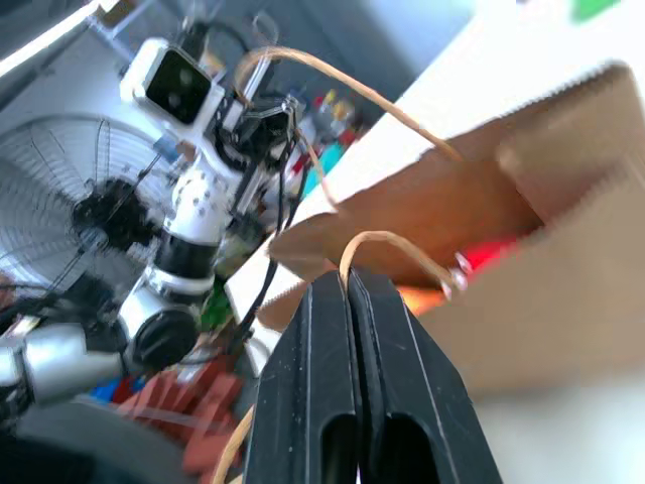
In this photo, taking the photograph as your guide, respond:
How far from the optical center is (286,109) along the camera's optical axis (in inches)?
11.19

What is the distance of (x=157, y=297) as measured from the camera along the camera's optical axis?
0.351 metres

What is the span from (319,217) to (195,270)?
0.481 ft

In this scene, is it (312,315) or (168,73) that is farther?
(168,73)

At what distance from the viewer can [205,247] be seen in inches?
13.83

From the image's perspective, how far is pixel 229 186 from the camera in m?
0.333

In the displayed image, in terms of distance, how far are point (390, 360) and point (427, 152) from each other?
0.581 ft

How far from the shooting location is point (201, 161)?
322 millimetres

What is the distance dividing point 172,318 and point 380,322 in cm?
31.4

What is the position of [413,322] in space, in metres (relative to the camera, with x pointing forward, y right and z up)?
(0.071, 0.017, -0.015)

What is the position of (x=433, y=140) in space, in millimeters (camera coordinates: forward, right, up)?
(219, 65, 55)

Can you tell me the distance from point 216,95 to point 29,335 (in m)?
0.261

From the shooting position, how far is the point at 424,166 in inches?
8.91

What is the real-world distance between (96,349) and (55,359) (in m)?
0.030

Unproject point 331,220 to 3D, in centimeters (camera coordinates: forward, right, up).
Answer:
(27.0, 1.0, 1.4)

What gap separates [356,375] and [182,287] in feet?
1.045

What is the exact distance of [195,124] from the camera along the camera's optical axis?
274 mm

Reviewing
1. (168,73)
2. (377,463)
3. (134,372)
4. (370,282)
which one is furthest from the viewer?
(134,372)

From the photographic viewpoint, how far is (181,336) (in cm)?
35.4

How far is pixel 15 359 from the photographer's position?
31.7 cm

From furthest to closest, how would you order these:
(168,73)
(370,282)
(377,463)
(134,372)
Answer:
(134,372), (168,73), (370,282), (377,463)

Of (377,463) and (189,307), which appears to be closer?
(377,463)
